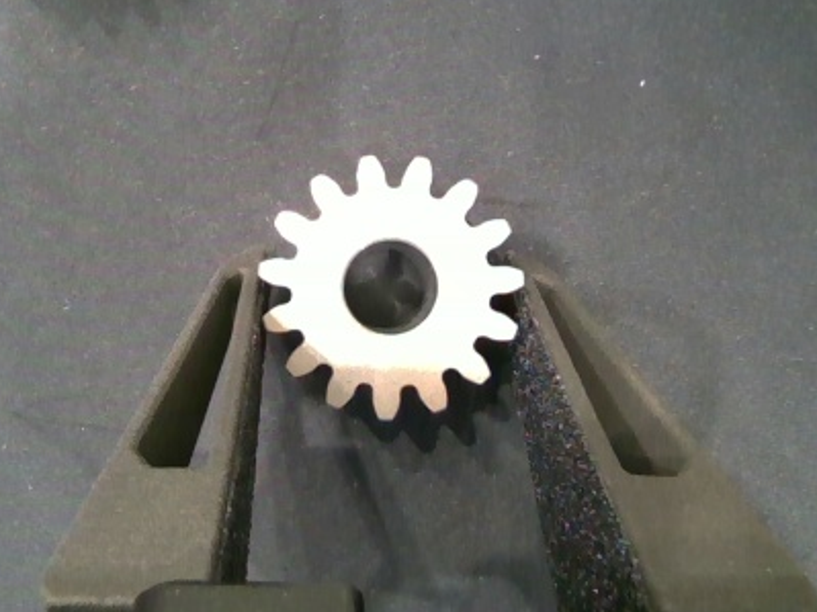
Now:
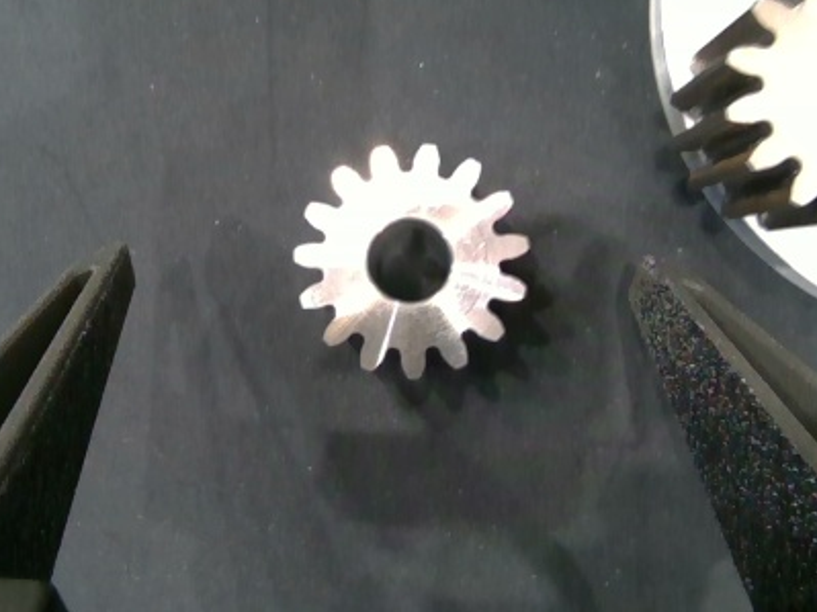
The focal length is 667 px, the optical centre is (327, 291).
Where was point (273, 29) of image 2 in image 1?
out of view
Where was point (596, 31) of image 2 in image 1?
out of view
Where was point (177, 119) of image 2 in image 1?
out of view
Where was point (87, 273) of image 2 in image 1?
on the gripper
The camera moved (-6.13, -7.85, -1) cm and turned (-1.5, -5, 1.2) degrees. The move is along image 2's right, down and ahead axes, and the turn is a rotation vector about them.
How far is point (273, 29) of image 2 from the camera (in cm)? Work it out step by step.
Match in image 1: out of view, so can't triangulate
Depth by eye ~ 14.9 cm
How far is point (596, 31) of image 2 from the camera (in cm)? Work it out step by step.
Match in image 1: out of view, so can't triangulate
Depth by eye ~ 14.1 cm
